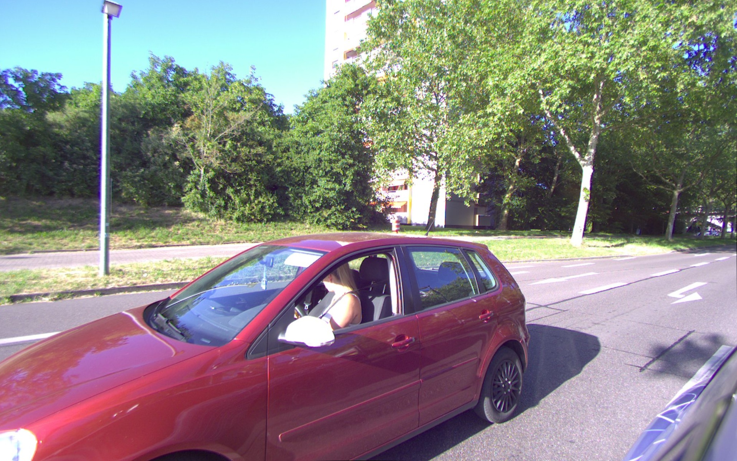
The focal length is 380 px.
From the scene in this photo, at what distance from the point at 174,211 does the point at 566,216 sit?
121 ft

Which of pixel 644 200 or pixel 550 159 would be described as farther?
pixel 644 200

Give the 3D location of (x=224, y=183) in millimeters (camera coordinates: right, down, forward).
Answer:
(-7335, -2191, 20116)

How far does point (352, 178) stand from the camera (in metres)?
22.8

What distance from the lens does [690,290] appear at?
9424 mm

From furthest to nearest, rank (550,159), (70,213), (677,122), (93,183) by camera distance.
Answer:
(550,159) > (677,122) > (93,183) > (70,213)

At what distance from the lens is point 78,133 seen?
1932 cm

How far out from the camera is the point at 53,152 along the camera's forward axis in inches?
687

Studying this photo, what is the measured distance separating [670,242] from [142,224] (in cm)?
3474

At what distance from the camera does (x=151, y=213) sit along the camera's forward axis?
18.1 m

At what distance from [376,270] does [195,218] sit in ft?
54.7

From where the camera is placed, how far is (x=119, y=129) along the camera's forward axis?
67.5ft

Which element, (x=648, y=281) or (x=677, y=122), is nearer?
(x=648, y=281)

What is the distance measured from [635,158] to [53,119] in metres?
48.8

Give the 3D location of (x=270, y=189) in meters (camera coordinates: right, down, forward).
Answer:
(-5.94, -2.26, 24.32)

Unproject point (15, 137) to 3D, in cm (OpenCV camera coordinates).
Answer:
(-1540, -379, 1688)

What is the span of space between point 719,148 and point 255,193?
120ft

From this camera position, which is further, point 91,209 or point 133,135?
point 133,135

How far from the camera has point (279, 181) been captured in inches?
865

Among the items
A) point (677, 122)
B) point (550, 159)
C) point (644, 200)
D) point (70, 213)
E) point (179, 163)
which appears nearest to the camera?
point (70, 213)

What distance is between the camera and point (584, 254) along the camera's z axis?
19.1 metres

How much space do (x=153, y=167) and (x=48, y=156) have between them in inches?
165

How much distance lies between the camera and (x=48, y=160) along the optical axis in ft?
57.1
